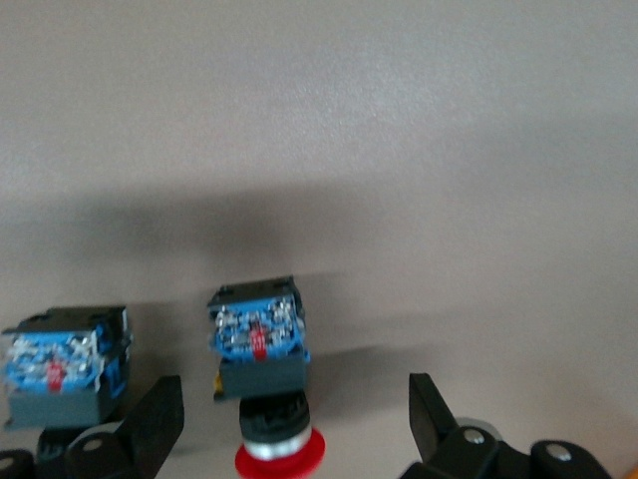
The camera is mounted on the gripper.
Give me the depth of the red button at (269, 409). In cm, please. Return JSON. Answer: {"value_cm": 15.5}
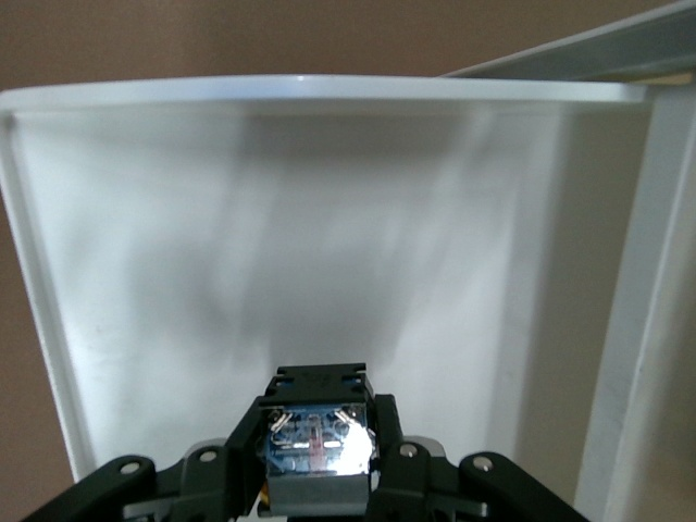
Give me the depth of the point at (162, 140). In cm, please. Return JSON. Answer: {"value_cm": 14.9}
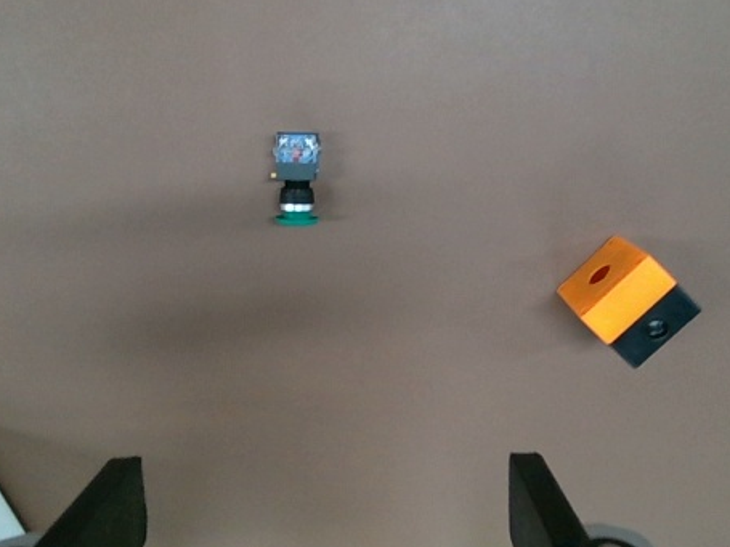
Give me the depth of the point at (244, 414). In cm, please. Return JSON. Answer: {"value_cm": 61.0}
